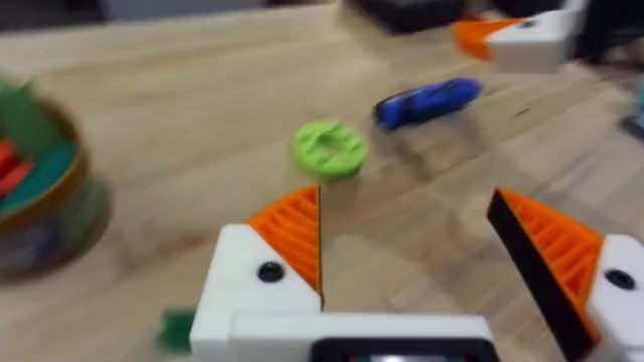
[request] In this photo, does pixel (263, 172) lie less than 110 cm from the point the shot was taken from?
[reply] yep
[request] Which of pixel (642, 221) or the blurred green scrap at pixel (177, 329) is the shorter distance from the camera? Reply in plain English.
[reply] I'd say the blurred green scrap at pixel (177, 329).
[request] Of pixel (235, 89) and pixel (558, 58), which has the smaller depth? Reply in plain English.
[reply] Pixel (558, 58), it seems.
